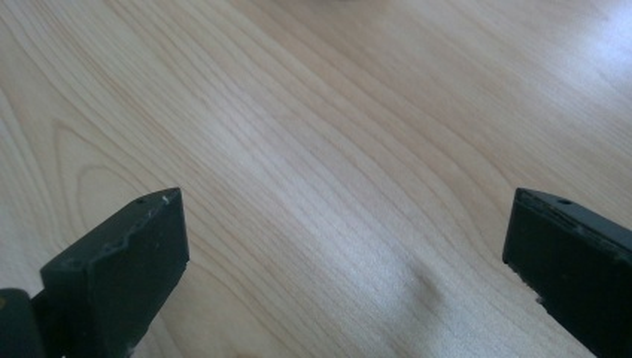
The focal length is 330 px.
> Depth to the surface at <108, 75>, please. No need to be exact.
16 cm
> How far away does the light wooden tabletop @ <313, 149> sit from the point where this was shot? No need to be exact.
15 cm
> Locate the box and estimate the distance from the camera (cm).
I can't find the box in this picture.
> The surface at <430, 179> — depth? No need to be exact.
14 cm
